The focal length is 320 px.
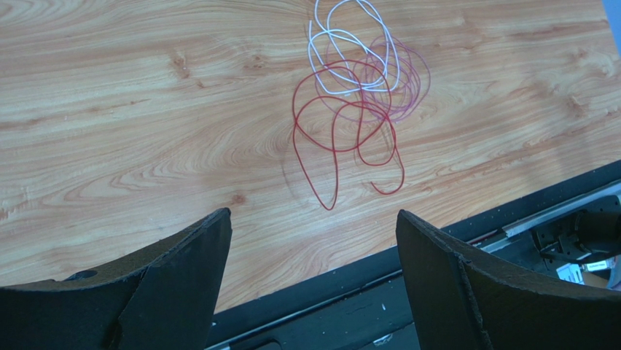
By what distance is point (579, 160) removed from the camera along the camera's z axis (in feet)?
1.758

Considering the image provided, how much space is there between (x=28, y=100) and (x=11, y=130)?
3.5cm

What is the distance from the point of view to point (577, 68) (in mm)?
560

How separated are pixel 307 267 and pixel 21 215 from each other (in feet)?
0.984

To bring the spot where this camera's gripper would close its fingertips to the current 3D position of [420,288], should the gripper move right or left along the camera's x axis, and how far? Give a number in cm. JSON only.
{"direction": "right", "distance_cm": 3.9}

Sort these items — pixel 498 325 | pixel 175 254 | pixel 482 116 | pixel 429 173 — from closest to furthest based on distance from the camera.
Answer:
pixel 498 325, pixel 175 254, pixel 429 173, pixel 482 116

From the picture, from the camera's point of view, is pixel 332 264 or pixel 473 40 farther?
pixel 473 40

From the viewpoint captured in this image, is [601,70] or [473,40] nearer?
[473,40]

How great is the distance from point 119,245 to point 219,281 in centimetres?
25.9

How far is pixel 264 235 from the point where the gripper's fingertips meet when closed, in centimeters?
23.6

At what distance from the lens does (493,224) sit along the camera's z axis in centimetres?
47.5

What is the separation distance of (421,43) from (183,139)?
0.364 metres

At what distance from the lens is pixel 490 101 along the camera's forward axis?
1.620 feet

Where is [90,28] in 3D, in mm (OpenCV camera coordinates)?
(-248, -165, 344)

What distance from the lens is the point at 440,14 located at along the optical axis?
1.589ft

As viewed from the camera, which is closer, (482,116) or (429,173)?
(429,173)

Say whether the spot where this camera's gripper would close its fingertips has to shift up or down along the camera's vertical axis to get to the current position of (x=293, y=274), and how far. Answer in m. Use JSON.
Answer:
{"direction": "down", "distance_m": 0.098}

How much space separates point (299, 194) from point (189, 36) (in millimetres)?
230

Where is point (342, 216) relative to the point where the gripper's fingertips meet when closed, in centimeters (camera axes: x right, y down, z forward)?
(3.5, 3.2, 25.3)

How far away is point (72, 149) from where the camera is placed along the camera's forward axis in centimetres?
32.6

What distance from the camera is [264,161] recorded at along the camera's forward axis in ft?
1.253

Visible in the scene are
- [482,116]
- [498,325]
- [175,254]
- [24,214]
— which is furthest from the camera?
[482,116]

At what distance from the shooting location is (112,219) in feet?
1.082

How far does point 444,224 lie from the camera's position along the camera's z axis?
17.50 inches

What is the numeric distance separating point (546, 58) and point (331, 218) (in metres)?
0.481

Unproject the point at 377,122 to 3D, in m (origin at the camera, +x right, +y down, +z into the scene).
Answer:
(0.086, -0.075, 0.432)

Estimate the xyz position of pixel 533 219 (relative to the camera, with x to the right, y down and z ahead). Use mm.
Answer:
(343, 66, 490)
